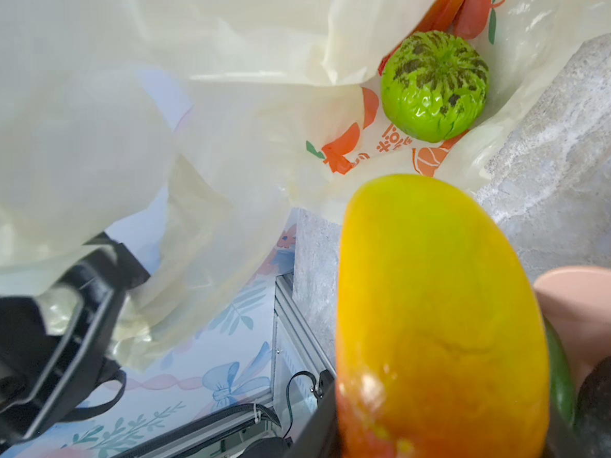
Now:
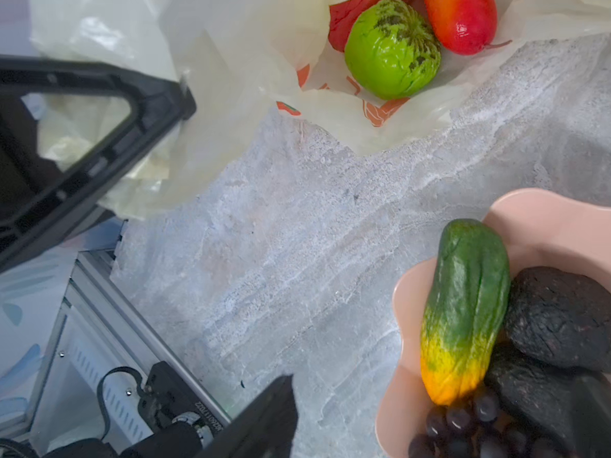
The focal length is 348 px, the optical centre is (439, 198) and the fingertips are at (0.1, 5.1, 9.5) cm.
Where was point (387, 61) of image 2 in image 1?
[416, 111]
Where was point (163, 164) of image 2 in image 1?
[139, 323]
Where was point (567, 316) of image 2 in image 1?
out of view
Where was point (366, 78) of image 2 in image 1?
[407, 128]
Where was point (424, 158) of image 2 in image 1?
[490, 193]
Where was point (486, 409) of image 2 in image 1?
out of view
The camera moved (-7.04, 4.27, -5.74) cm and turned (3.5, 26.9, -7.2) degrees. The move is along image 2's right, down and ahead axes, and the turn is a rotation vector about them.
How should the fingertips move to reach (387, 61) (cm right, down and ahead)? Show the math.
Same point in image 1: (416, 111)
Lens distortion: small
Corrected for the turn = (416, 111) rotated by (-3.5, -26.9, 7.2) degrees = (247, 109)
Disparity in x = 247 - 387 = -140 px
Pixels from centre = 247 - 439 = -192 px
Depth = (focal length * move right - pixels from centre * move ahead) / disparity = (348 * (-7.04) - (-192) * (-5.74)) / (-140) = (-2449.92 - 1102.08) / (-140) = -3552 / (-140) = 25.4 cm
Right of the camera: about -3.8 cm
Down from the camera: about -9.3 cm
From the fingertips = (right, down, depth) - fingertips = (-3.8, -9.3, 25.4) - (0.1, 5.1, 9.5) = (-3.9, -14.4, 15.9) cm
Between the fingers? no
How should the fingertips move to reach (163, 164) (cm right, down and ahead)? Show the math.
Same point in image 1: (139, 323)
Lens distortion: small
Corrected for the turn = (139, 323) rotated by (-3.5, -26.9, 7.2) degrees = (-484, 396)
Disparity in x = -484 - 163 = -647 px
Pixels from centre = -484 - 439 = -923 px
Depth = (focal length * move right - pixels from centre * move ahead) / disparity = (348 * (-7.04) - (-923) * (-5.74)) / (-647) = (-2449.92 - 5298.02) / (-647) = -7747.94 / (-647) = 12.0 cm
Right of the camera = (x - centre x) * depth / focal length = (163 - 439) * 12.0 / 348 = -9.5 cm
Down from the camera = (y - centre y) * depth / focal length = (164 - 198) * 12.0 / 348 = -1.2 cm
From the fingertips = (right, down, depth) - fingertips = (-9.5, -1.2, 12.0) - (0.1, 5.1, 9.5) = (-9.6, -6.3, 2.5) cm
Between the fingers? no
